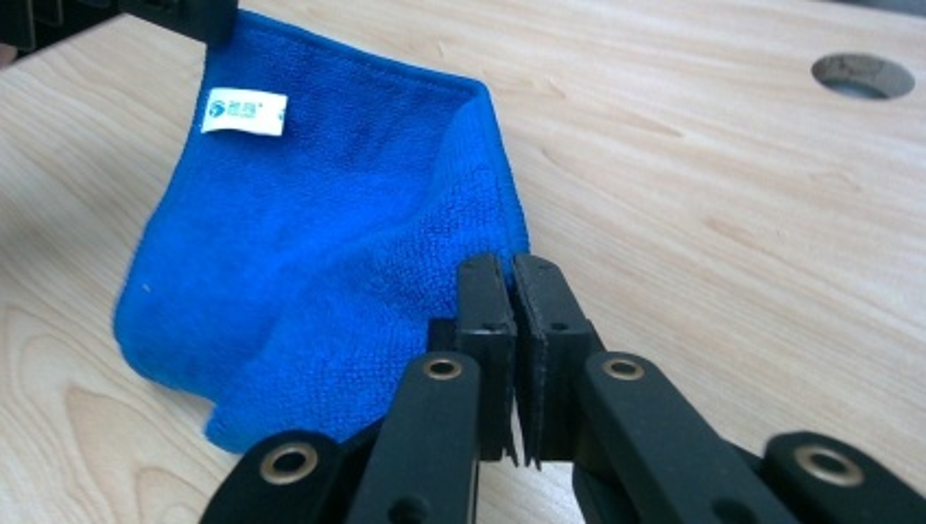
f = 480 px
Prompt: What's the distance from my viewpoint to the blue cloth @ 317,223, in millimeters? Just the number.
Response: 219

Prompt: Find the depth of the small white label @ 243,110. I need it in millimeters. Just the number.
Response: 213

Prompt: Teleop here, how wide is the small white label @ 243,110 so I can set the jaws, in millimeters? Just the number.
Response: 18

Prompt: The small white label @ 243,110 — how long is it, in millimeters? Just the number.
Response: 35

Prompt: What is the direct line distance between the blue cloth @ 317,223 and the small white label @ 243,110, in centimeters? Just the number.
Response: 6.1

